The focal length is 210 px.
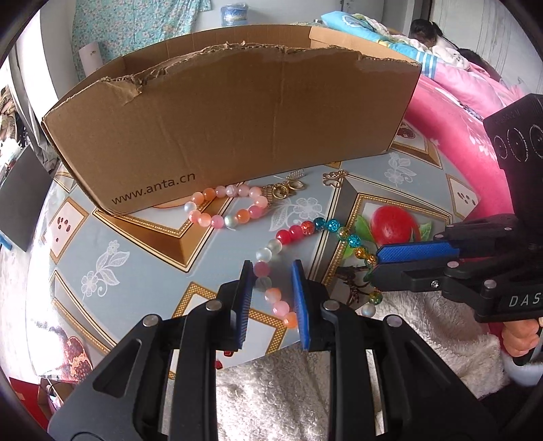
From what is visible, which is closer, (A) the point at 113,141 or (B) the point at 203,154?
(A) the point at 113,141

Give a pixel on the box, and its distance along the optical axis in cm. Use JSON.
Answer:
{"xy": [237, 118], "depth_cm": 12.9}

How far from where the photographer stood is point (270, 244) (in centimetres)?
14.1

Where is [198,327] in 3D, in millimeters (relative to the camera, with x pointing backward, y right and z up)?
(-65, -28, -41)

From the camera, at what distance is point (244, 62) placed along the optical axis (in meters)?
0.096

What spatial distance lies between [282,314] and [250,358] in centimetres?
3.4

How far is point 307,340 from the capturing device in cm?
6.8

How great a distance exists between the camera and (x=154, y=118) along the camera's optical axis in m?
0.108

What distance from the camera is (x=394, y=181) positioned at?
18.5 cm

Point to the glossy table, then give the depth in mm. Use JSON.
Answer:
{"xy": [142, 244], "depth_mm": 141}

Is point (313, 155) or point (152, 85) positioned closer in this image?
point (152, 85)

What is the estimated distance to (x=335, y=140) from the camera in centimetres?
17.2

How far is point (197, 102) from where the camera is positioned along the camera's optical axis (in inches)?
4.36

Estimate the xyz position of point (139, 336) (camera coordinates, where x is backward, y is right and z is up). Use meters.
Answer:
(-0.056, -0.050, -0.045)

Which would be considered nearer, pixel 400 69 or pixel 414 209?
pixel 400 69

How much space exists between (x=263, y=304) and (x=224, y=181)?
4.13 inches

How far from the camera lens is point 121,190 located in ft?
0.448

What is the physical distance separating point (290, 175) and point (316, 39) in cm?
25.1

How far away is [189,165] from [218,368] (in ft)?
0.470
